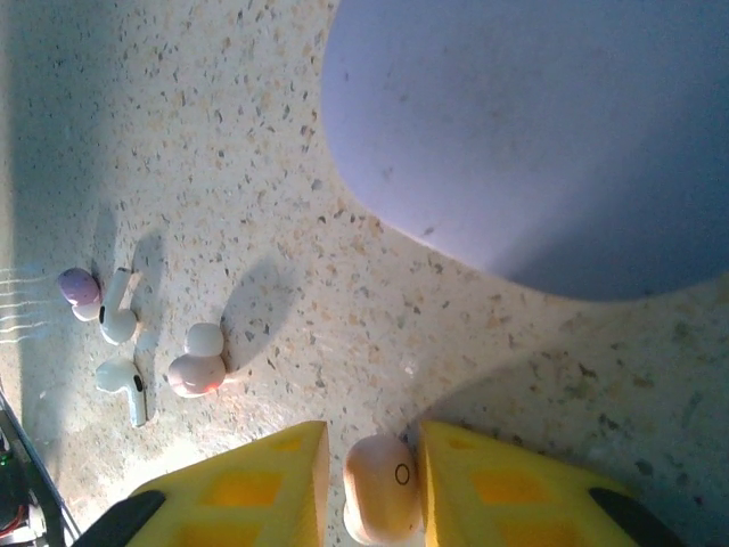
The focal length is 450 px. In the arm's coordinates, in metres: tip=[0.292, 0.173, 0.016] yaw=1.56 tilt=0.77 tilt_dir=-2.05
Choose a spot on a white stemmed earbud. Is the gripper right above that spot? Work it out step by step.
White stemmed earbud: pixel (117, 375)
Spot straight below the gripper: (372, 443)
Offset right in the image ≈ -0.149 m
Offset up in the image ≈ -0.021 m, after correcting for the viewing angle (in raw pixels, the point is above the landing spot)
Image right, in the arm's axes = (cos(yaw), sin(yaw)) = (cos(1.56), sin(1.56)) = (0.011, 1.000)
Image up, in the arm's axes = (-sin(yaw), cos(yaw)) = (-1.000, 0.011)
Move = offset right · image right + offset up · image up = -0.149 · (0.011, 1.000) + (-0.021) · (-1.000, 0.011) = (0.019, -0.149) m
New position = tip + move = (0.292, 0.173) + (0.019, -0.149) = (0.311, 0.024) m
Distance to move = √(0.019² + (-0.149)²) = 0.150 m
Lined up (within 0.02 m)? 0.150 ≥ 0.02, so no
